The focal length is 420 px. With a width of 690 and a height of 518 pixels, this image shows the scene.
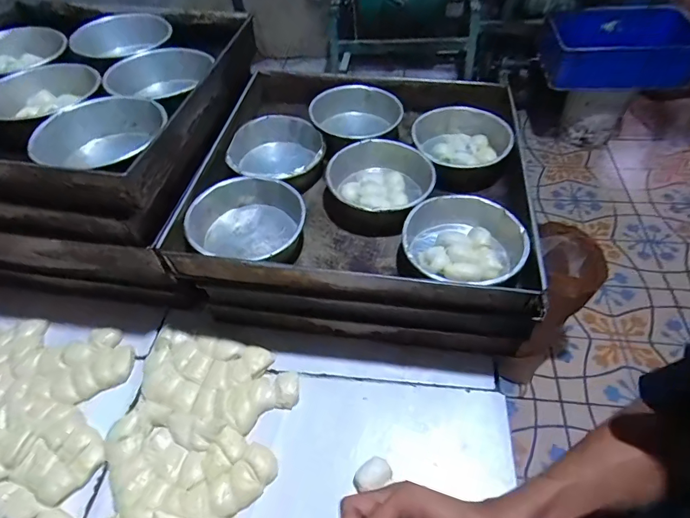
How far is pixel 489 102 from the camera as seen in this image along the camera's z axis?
0.757 metres

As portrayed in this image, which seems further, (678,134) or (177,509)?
(678,134)

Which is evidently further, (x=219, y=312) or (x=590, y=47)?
(x=590, y=47)

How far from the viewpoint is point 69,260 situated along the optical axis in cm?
58.9

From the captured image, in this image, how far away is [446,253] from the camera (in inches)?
21.38

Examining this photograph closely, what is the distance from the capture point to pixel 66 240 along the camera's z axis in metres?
0.533

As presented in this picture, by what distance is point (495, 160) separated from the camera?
61.3 centimetres

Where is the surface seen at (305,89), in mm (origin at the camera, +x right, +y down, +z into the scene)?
(-75, -326, 798)

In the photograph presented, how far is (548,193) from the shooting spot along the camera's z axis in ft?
6.462

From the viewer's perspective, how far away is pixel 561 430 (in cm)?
134.6

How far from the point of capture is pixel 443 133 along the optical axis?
74.1 cm

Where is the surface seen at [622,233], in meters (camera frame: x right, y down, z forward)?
(1.199, -0.109, 1.799)

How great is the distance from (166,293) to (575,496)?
1.806 ft

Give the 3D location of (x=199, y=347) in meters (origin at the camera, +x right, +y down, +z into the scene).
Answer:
(-0.211, 0.128, 0.601)

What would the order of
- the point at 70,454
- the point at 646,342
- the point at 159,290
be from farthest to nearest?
1. the point at 646,342
2. the point at 159,290
3. the point at 70,454

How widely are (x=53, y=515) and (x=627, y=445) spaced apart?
0.607 m

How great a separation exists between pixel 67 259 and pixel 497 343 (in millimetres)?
602

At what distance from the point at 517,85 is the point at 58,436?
8.714ft

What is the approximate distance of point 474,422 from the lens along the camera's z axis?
20.84 inches

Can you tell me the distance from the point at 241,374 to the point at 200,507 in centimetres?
16.2

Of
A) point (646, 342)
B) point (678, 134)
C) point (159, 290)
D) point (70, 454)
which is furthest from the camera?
point (678, 134)

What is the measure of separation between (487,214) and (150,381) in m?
0.516

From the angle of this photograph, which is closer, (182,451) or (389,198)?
(182,451)
